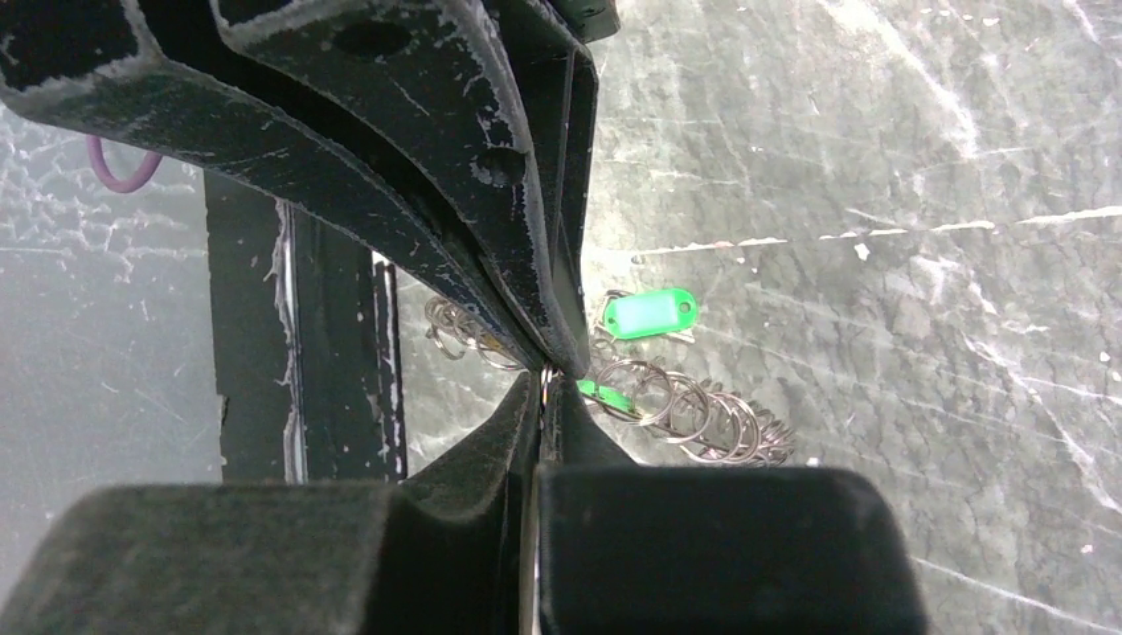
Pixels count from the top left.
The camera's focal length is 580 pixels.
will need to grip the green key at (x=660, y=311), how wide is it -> 2.3cm.
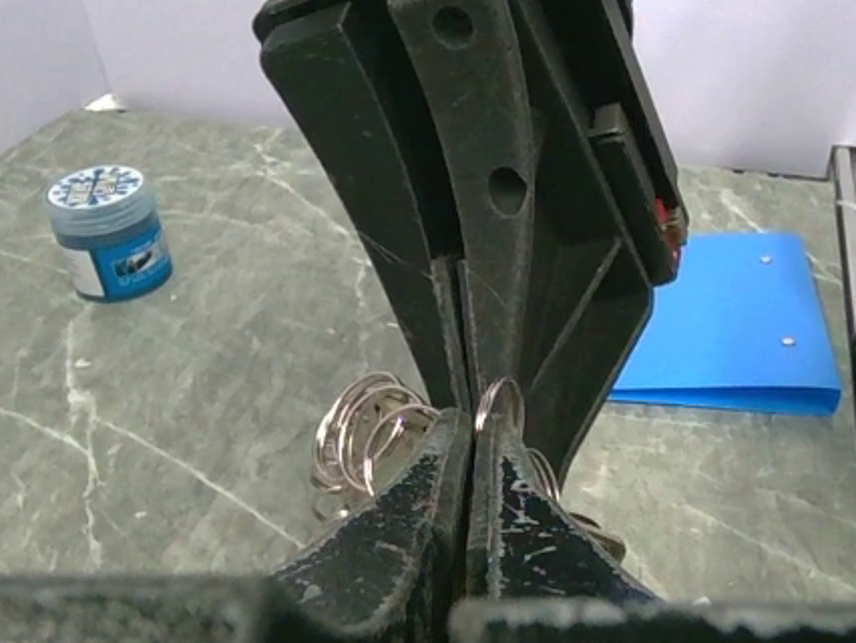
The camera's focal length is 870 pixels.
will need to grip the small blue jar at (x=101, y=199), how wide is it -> 6.0cm.
